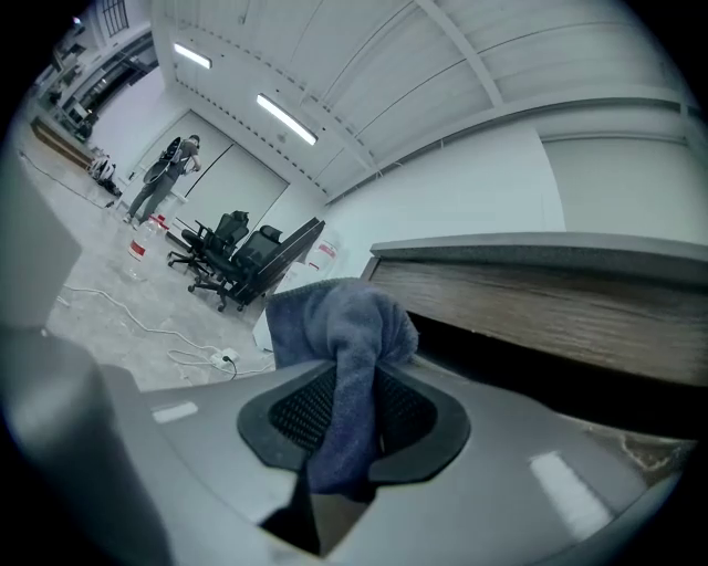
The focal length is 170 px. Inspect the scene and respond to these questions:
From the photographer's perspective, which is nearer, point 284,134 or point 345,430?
point 345,430

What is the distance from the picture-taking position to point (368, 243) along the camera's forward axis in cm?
137.1

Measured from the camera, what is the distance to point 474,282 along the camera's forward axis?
99 millimetres

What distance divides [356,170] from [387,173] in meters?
0.677

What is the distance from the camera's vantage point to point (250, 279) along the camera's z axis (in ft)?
5.345

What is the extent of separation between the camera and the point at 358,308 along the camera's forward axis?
3.85 inches

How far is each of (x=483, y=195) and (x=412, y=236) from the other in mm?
499

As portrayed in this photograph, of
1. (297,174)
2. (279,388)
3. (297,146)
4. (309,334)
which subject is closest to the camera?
(279,388)

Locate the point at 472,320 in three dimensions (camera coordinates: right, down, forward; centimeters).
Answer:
(6.9, 2.4, 8.8)

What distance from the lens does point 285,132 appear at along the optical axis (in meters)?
1.932

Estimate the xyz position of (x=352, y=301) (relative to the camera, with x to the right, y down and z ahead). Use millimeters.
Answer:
(-4, 13, 100)

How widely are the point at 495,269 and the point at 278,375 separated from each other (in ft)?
0.467

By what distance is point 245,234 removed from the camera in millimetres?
2314

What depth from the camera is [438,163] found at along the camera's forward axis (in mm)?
1260

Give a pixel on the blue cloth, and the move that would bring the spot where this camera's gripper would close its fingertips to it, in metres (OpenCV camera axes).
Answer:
(337, 333), offset (-0.005, -0.021, -0.012)

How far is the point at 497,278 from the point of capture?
0.088 meters

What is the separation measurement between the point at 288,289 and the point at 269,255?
89.3 cm

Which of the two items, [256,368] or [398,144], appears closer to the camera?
[256,368]
